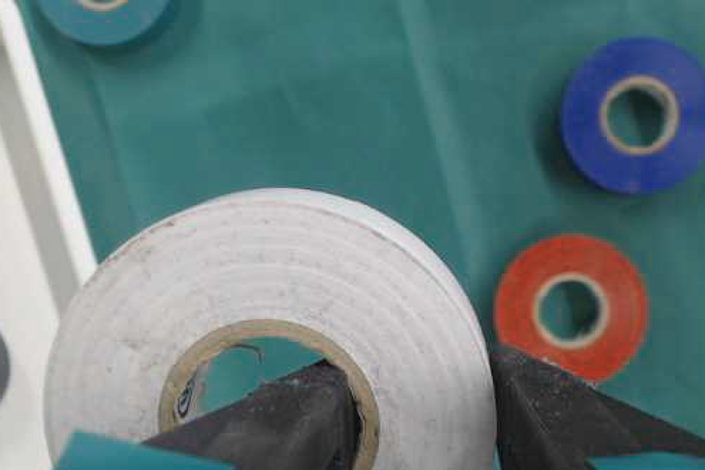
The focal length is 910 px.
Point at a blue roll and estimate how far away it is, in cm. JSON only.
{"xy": [647, 64], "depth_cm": 44.2}
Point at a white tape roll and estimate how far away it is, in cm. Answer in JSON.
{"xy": [308, 267], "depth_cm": 14.1}
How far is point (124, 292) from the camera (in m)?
0.14
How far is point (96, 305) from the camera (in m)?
0.14
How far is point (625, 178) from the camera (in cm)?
44.5
